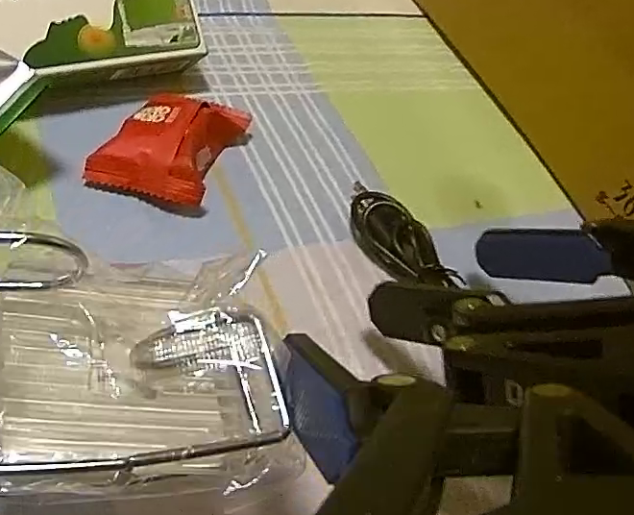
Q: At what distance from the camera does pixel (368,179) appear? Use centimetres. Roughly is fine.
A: 32 centimetres
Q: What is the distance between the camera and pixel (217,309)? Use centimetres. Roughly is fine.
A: 16 centimetres
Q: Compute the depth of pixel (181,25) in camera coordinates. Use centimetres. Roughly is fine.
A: 30 centimetres
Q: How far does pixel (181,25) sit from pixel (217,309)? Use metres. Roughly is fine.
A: 0.19 metres
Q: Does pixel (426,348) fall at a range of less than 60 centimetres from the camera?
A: yep
